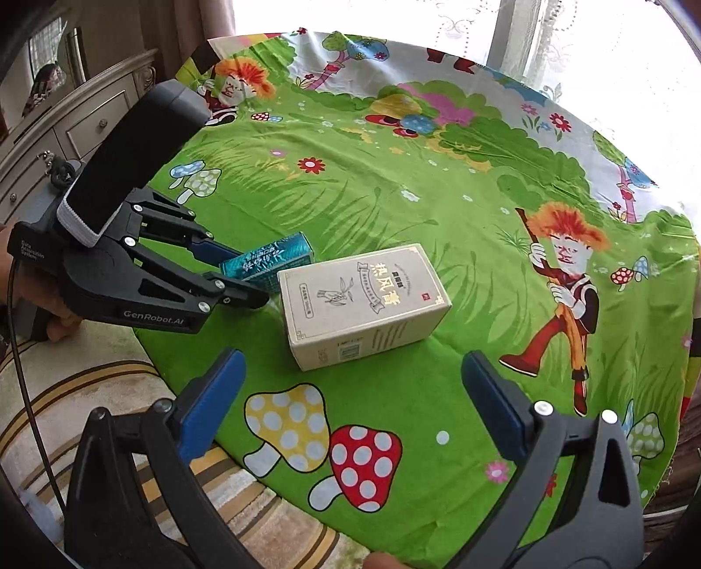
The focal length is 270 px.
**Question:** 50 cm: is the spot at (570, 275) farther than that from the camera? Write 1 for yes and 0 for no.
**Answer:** 0

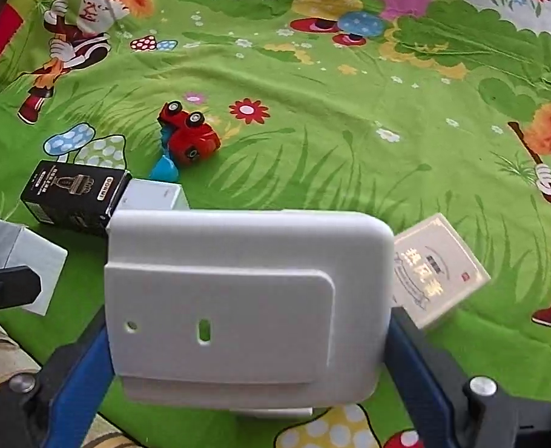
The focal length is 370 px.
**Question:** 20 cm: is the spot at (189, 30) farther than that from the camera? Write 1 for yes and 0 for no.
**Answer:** 1

